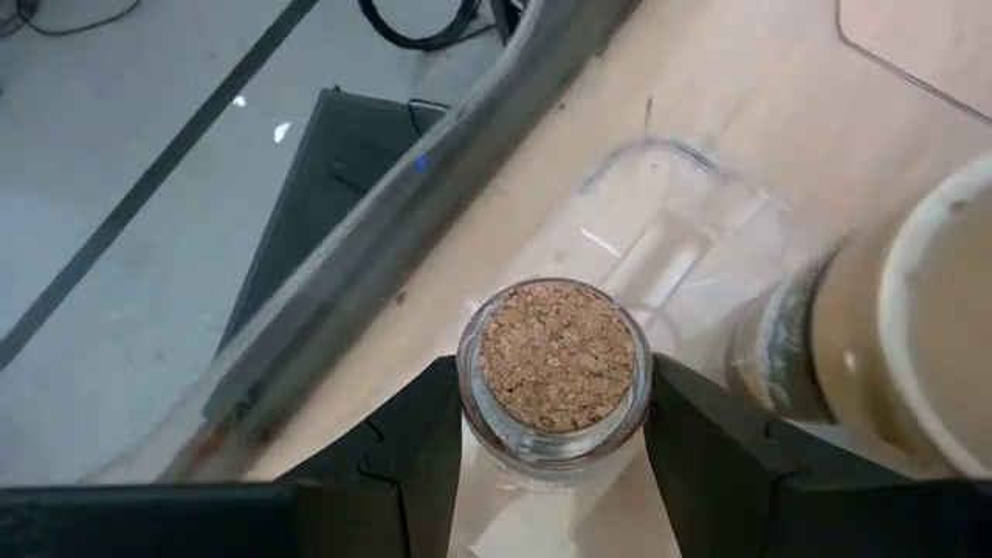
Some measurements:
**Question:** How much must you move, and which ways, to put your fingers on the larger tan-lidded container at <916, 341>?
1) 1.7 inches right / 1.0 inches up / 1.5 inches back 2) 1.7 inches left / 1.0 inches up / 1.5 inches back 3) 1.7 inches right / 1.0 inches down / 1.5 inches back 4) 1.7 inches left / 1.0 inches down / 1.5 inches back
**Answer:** 1)

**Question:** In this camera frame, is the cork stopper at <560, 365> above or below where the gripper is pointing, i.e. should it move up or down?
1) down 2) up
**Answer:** 2)

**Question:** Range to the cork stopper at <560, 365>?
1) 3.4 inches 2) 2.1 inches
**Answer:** 1)

